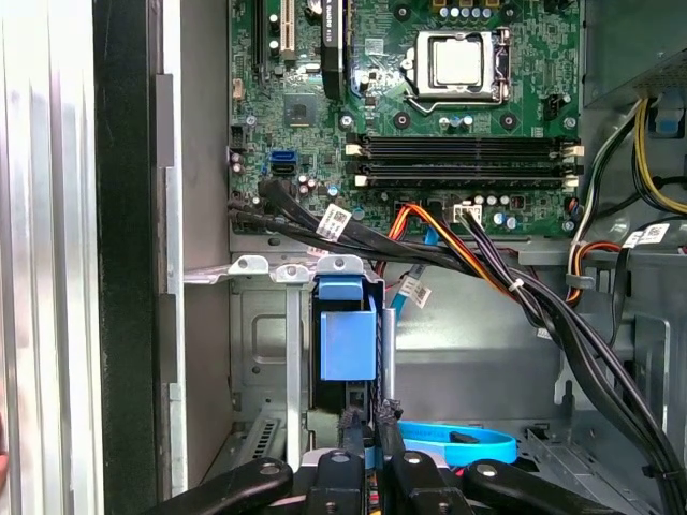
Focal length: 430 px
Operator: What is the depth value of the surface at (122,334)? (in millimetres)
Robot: I'd say 143 mm.
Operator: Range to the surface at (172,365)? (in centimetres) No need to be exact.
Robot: Estimated at 15 cm.
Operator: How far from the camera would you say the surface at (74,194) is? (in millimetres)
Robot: The surface at (74,194) sits about 314 mm away.
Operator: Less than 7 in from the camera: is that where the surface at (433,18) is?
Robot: no
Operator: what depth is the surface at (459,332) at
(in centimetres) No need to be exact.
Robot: It's about 32 cm away.
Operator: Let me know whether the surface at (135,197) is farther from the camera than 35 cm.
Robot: no
